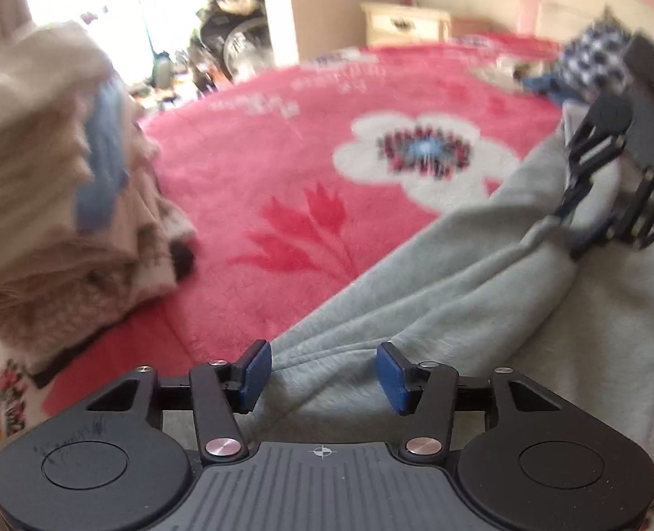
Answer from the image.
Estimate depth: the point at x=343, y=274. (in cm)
Roughly 26.9 cm.
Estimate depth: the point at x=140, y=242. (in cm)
Roughly 24.2 cm.
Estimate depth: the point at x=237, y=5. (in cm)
Roughly 147.3 cm.
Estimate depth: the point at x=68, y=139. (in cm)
Roughly 13.1 cm.
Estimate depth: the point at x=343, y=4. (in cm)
Roughly 140.2 cm.
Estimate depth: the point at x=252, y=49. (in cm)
Roughly 162.4 cm.
